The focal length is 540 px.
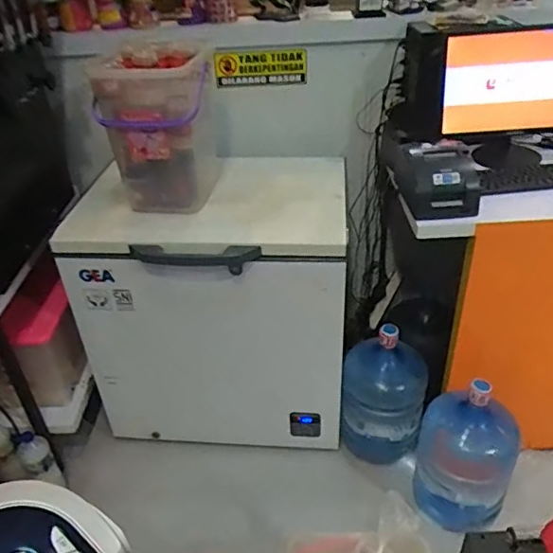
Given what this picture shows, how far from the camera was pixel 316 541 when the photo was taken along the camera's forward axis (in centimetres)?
127.9

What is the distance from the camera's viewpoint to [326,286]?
4.844ft

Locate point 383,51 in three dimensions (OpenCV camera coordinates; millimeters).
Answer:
(352, -736, 1757)

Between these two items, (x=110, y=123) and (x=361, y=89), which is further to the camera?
(x=361, y=89)

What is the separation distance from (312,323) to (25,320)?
867mm

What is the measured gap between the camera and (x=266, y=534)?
62.72 inches

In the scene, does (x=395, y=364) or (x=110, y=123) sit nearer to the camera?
(x=110, y=123)

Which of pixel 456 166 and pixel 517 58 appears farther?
pixel 517 58

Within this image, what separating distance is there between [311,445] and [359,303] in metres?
0.62

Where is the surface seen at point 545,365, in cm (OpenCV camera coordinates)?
(75.3, 25.0, 150.2)

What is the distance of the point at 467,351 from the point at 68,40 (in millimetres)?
1531

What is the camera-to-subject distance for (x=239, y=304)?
1582 mm

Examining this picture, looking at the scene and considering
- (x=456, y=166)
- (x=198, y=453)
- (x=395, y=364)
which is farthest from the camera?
(x=198, y=453)

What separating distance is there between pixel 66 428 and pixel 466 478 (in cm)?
132.1

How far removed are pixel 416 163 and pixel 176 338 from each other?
0.93 meters

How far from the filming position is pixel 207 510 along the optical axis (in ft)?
5.37

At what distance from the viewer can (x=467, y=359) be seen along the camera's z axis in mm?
1582

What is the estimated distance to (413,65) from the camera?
1669 mm

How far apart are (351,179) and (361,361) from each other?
2.079ft

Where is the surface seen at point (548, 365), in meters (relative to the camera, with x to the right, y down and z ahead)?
(0.759, 0.247, 1.497)

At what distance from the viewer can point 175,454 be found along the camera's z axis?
1.86m

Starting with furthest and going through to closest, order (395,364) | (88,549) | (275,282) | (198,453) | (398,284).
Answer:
(398,284), (198,453), (395,364), (275,282), (88,549)

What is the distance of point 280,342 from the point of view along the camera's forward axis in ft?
5.53
